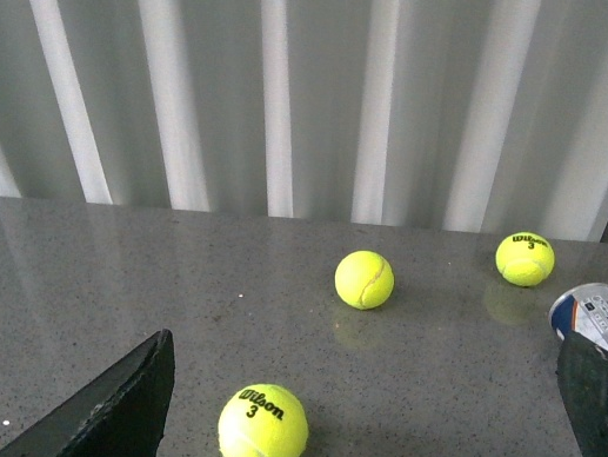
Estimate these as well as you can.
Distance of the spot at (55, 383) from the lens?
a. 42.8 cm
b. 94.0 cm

a

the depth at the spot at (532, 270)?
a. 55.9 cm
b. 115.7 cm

a

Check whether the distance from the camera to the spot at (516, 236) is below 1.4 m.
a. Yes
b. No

a

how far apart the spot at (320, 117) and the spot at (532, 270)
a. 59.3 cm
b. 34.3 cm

b

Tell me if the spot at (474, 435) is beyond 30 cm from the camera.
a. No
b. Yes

b

